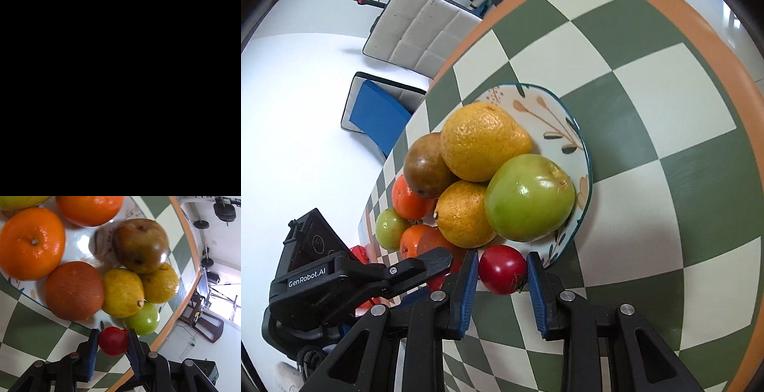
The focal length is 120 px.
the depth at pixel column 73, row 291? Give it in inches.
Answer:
About 3.2 inches
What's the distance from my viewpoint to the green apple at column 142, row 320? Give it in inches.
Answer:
About 6.1 inches
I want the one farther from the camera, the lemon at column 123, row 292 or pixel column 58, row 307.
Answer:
The lemon at column 123, row 292
